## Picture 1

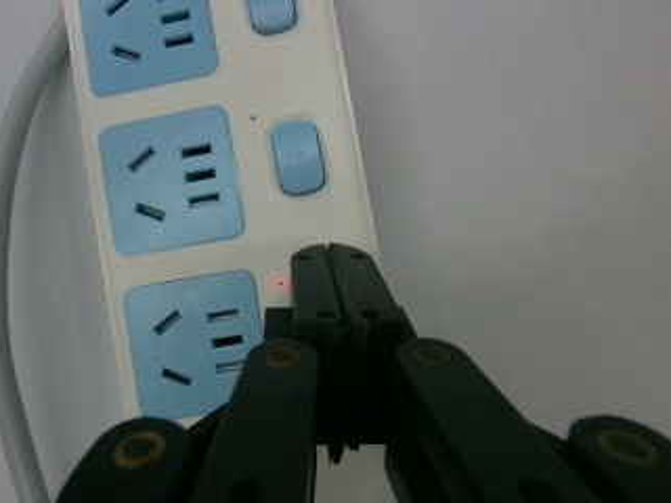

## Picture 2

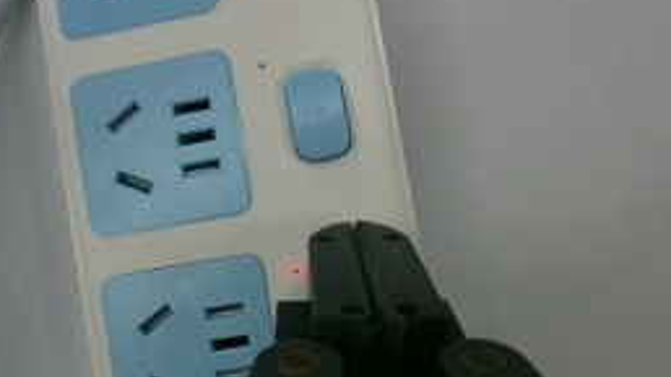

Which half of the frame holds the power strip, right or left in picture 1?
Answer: left
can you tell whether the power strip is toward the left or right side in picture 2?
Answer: left
